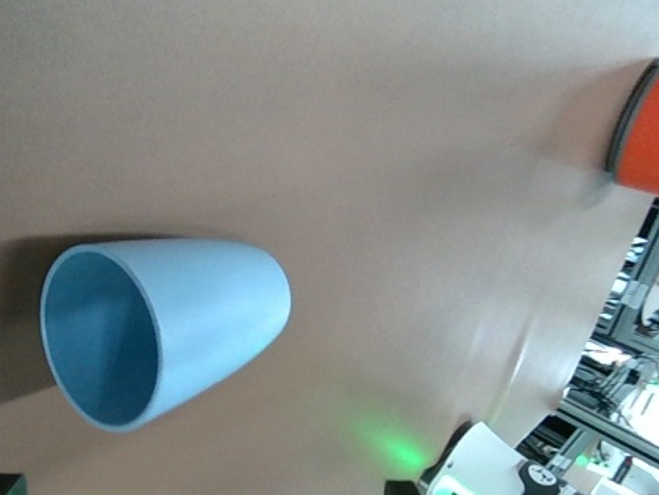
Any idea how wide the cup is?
72 mm, roughly.
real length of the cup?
I'd guess 115 mm.
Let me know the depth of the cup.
Roughly 227 mm from the viewpoint.
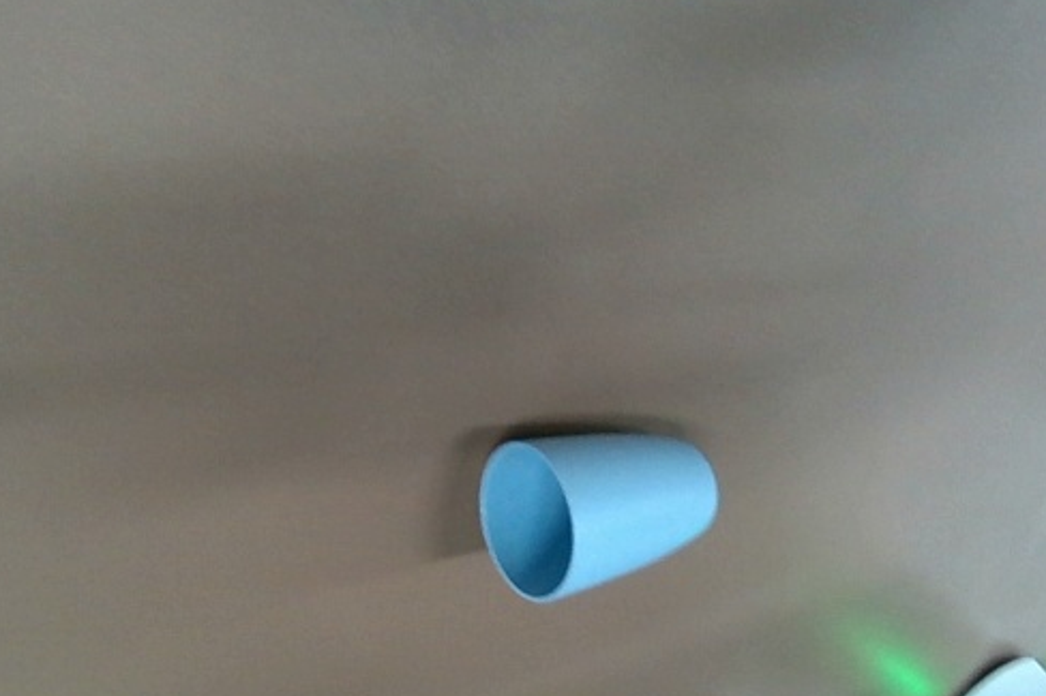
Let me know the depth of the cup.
Roughly 385 mm from the viewpoint.
